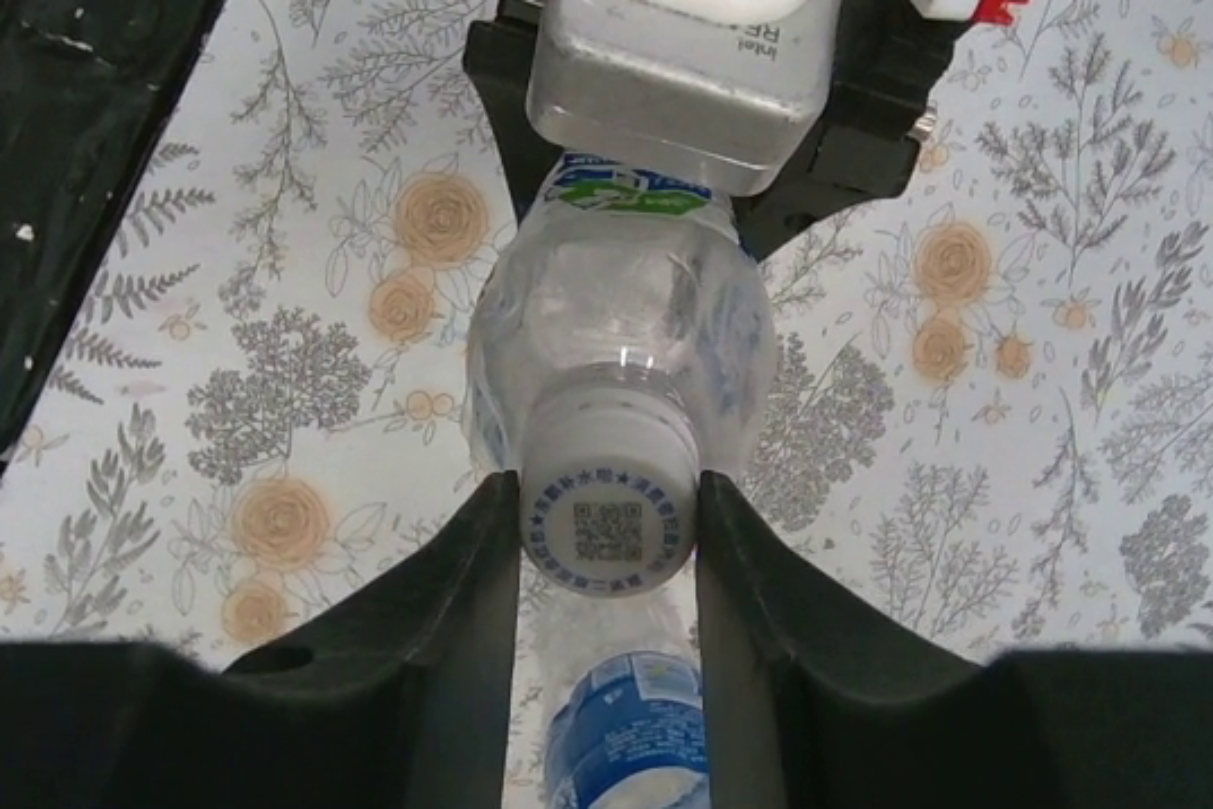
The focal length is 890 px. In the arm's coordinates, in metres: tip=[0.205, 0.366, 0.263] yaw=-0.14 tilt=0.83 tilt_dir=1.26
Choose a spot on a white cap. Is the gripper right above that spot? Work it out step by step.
White cap: at (611, 455)
Spot straight below the gripper: (611, 494)
Offset right in the image ~ -0.002 m
Offset up in the image ~ 0.009 m
Image right, in the arm's axes = (cos(yaw), sin(yaw)) = (cos(-0.14), sin(-0.14)) = (0.990, -0.140)
Image up, in the arm's axes = (-sin(yaw), cos(yaw)) = (0.140, 0.990)
Move = offset right * image right + offset up * image up = -0.002 * (0.990, -0.140) + 0.009 * (0.140, 0.990) = (-0.001, 0.009) m
Goal = tip + move = (0.205, 0.366) + (-0.001, 0.009) = (0.204, 0.375) m
Length of the move = sqrt((-0.001)**2 + 0.009**2) = 0.009 m
Lined up (within 0.02 m)? 0.009 < 0.02, so yes
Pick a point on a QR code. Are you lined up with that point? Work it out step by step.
QR code: at (606, 527)
Spot straight below the gripper: (611, 494)
Offset right in the image ~ -0.003 m
Offset up in the image ~ -0.003 m
Image right, in the arm's axes = (cos(yaw), sin(yaw)) = (cos(-0.14), sin(-0.14)) = (0.990, -0.140)
Image up, in the arm's axes = (-sin(yaw), cos(yaw)) = (0.140, 0.990)
Move = offset right * image right + offset up * image up = -0.003 * (0.990, -0.140) + (-0.003) * (0.140, 0.990) = (-0.003, -0.003) m
Goal = tip + move = (0.205, 0.366) + (-0.003, -0.003) = (0.202, 0.363) m
Length of the move = sqrt((-0.003)**2 + (-0.003)**2) = 0.004 m
Lined up (within 0.02 m)? 0.004 < 0.02, so yes
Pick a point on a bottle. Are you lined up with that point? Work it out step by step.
Bottle: at (622, 335)
Spot straight below the gripper: (611, 494)
Offset right in the image ~ 0.004 m
Offset up in the image ~ 0.026 m
Image right, in the arm's axes = (cos(yaw), sin(yaw)) = (cos(-0.14), sin(-0.14)) = (0.990, -0.140)
Image up, in the arm's axes = (-sin(yaw), cos(yaw)) = (0.140, 0.990)
Move = offset right * image right + offset up * image up = 0.004 * (0.990, -0.140) + 0.026 * (0.140, 0.990) = (0.008, 0.025) m
Goal = tip + move = (0.205, 0.366) + (0.008, 0.025) = (0.213, 0.391) m
Length of the move = sqrt(0.008**2 + 0.025**2) = 0.026 m
Lined up (within 0.02 m)? 0.026 >= 0.02, so no
